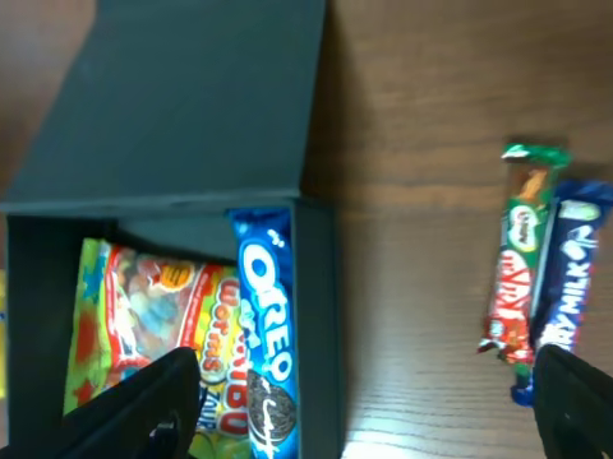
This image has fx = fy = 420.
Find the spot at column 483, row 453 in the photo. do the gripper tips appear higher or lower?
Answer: higher
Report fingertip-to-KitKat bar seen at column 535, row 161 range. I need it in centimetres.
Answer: 20.8 cm
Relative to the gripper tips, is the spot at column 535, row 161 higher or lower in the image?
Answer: higher
